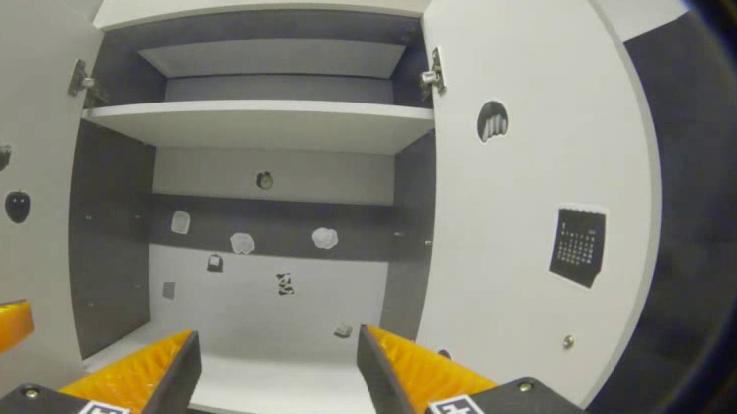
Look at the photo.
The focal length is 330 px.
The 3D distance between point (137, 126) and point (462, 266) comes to 17.4 in.
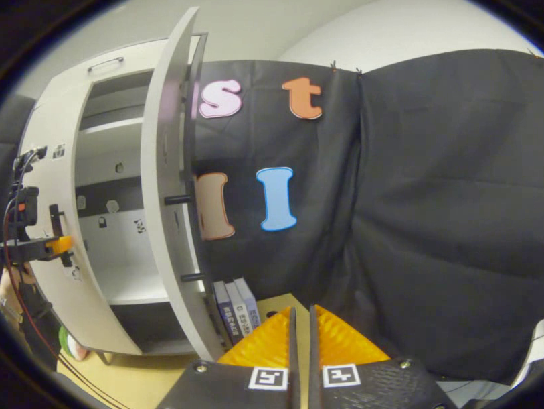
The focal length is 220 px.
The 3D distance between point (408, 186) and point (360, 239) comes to 14.1 in.
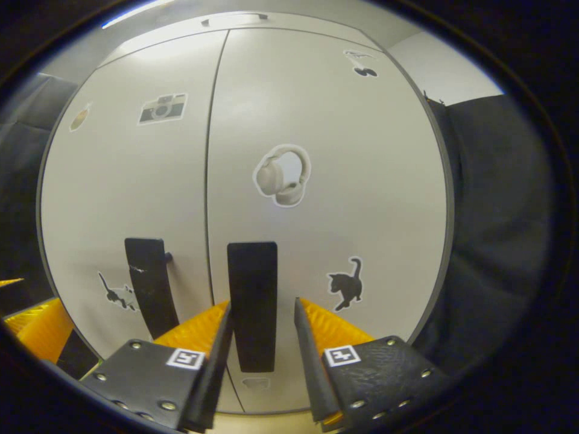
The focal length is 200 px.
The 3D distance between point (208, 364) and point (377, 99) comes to 10.7 in.
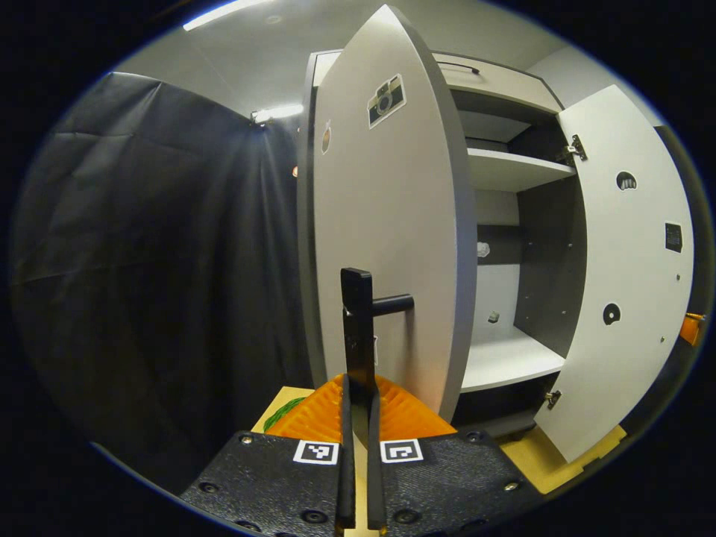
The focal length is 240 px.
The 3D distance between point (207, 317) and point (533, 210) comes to 36.4 in.
